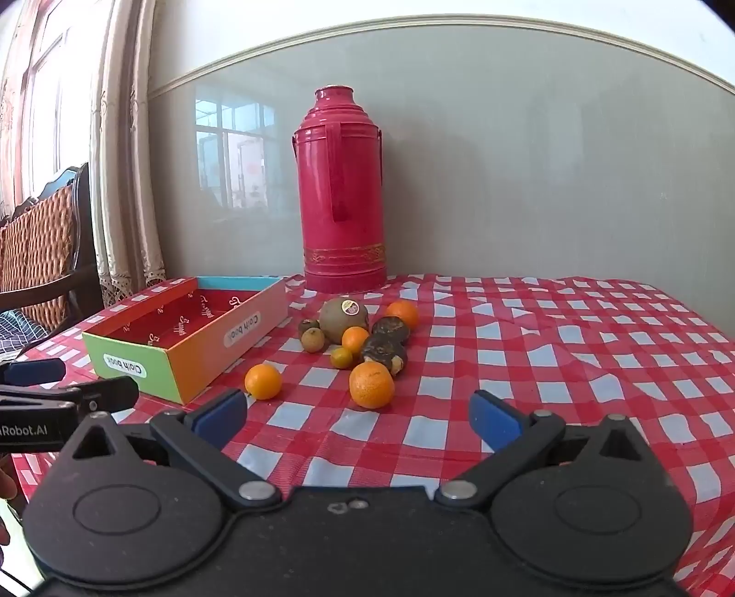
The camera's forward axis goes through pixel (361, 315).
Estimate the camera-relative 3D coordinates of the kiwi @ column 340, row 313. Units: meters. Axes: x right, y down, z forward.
-0.021, 0.003, 0.397
